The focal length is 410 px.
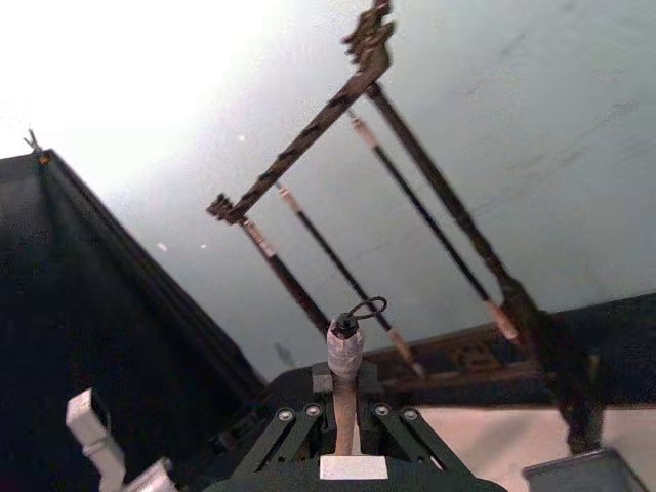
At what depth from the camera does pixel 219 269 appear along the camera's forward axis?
93.9 centimetres

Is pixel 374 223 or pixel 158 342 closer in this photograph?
pixel 374 223

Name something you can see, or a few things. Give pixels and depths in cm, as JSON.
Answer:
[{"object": "brush", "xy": [345, 359], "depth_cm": 14.4}, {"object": "rack", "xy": [309, 134], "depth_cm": 35.2}, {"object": "wall", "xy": [124, 72], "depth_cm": 73.5}]

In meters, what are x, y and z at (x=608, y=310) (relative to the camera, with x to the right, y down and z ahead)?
(0.307, 0.069, 0.434)

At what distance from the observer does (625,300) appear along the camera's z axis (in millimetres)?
427

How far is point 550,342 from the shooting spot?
1.056 ft

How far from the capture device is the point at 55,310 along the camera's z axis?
956 mm

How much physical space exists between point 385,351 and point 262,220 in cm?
37.3

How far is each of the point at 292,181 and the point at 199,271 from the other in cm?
48.3

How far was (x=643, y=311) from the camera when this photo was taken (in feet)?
1.315

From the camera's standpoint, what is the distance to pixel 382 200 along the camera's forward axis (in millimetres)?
558

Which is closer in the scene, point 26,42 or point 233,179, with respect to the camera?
point 233,179

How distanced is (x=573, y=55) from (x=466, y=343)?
0.274m

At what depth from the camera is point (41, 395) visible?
0.876 m

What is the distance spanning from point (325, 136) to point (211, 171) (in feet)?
0.944

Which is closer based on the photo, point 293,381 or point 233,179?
point 233,179

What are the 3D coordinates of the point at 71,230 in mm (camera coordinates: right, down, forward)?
(-668, -43, 1052)

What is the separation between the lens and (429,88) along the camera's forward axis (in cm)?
43.6
